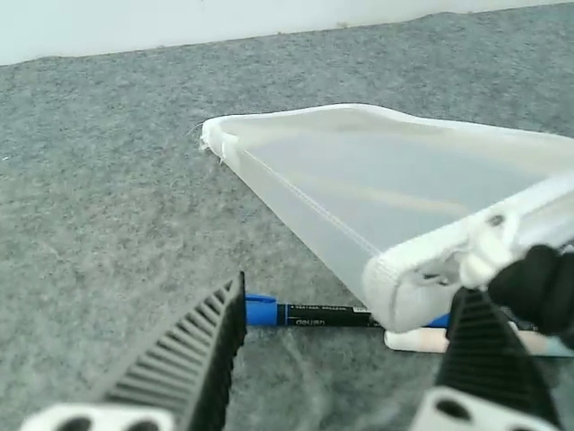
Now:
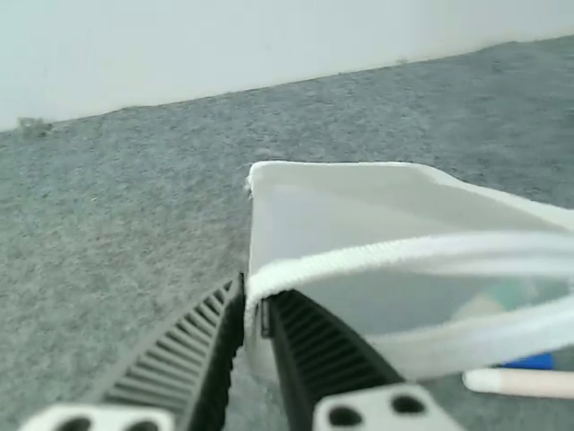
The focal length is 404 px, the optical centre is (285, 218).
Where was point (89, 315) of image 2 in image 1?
[2, 285]
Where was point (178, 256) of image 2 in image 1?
[103, 221]
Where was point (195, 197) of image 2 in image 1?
[123, 158]
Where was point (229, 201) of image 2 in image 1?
[159, 164]
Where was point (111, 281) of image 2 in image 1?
[27, 248]
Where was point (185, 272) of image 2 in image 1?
[110, 238]
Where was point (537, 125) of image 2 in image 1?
[466, 96]
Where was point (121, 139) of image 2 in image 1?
[38, 93]
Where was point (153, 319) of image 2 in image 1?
[75, 287]
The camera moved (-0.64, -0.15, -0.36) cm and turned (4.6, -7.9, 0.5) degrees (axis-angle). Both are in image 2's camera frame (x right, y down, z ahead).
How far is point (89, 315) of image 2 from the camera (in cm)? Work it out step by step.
Same point in image 1: (2, 285)
Lens distortion: small
Without the rotation = (2, 285) rotated by (-4.6, 7.9, -0.5) degrees = (75, 314)
Parallax in x = 75 − 89 = -14 px
Pixels from centre = 75 − 285 = -210 px
Depth = (focal length × move right − pixels from centre × move ahead) / parallax = (404 × (-0.64) − (-210) × (-0.36)) / (-14) = (-258.56 − 75.6) / (-14) = -334.16 / (-14) = 23.9 cm
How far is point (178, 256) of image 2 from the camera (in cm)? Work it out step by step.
Same point in image 1: (103, 221)
Lens distortion: small
Without the rotation = (103, 221) rotated by (-4.6, 7.9, -0.5) degrees = (166, 254)
Parallax in x = 166 − 178 = -12 px
Pixels from centre = 166 − 285 = -119 px
Depth = (focal length × move right − pixels from centre × move ahead) / parallax = (404 × (-0.64) − (-119) × (-0.36)) / (-12) = (-258.56 − 42.84) / (-12) = -301.4 / (-12) = 25.1 cm
